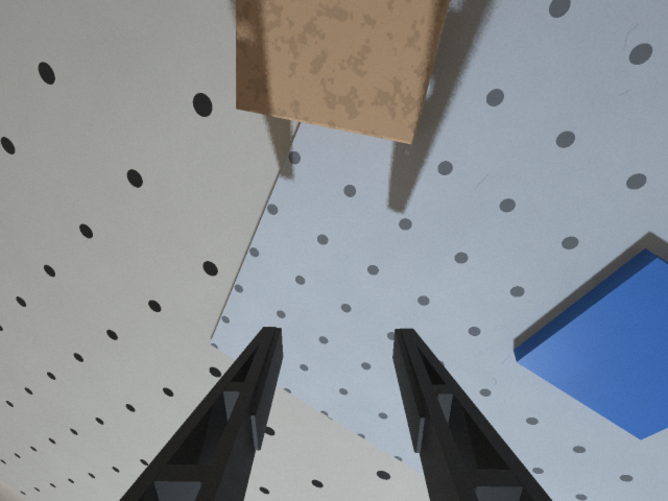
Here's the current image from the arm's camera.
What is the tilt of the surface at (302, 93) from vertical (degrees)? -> 90
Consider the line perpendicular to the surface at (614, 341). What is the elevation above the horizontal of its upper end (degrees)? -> 90
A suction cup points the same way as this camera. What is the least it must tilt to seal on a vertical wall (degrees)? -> 59
